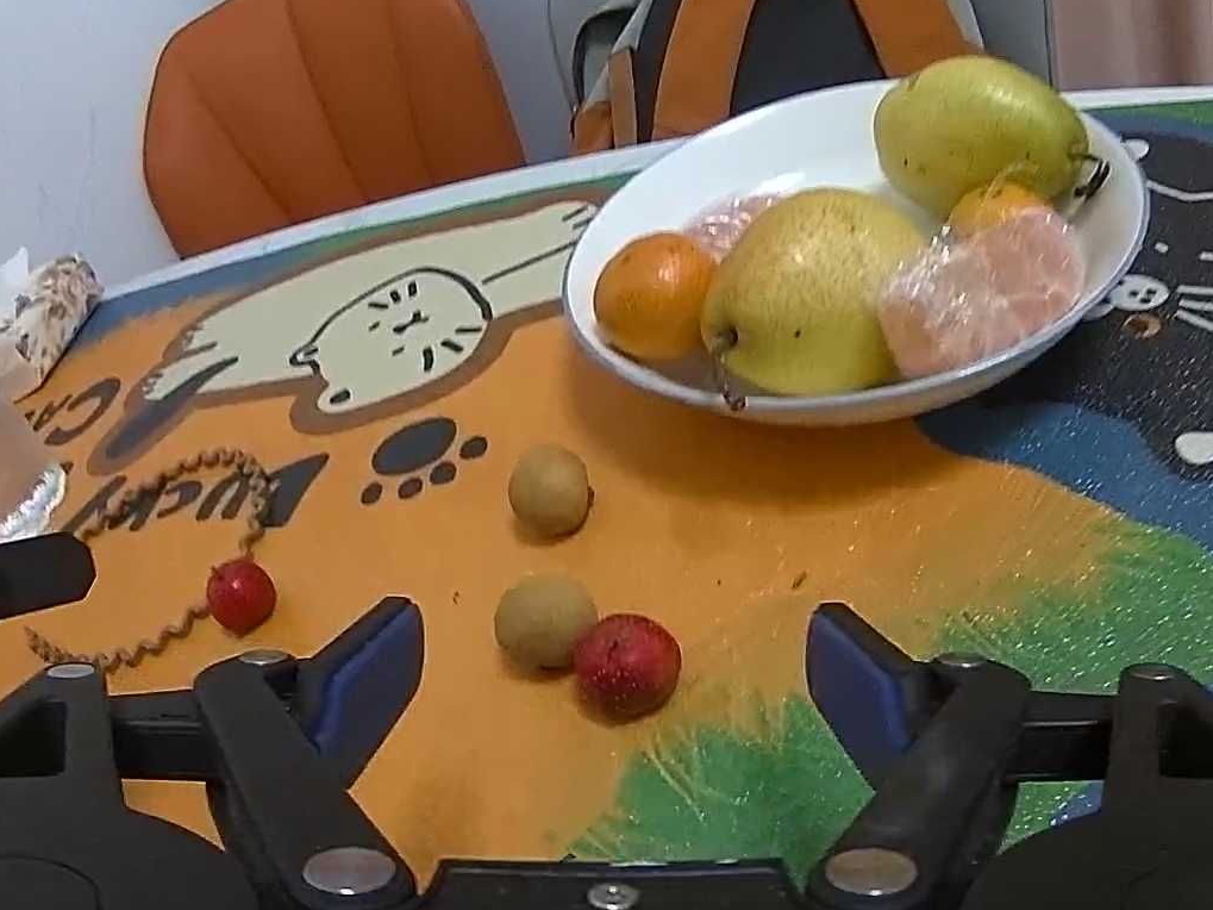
I'm wondering whether the small red fruit at 623,660 is less wide than 6 centimetres. (Y/N)
Y.
whats closer to the camera the white plate at 814,139 or the small red fruit at 623,660
The small red fruit.
Estimate depth: the tan round fruit at 543,612. [cm] Roughly is fine. Say it as you would aloud.
Twenty-three centimetres.
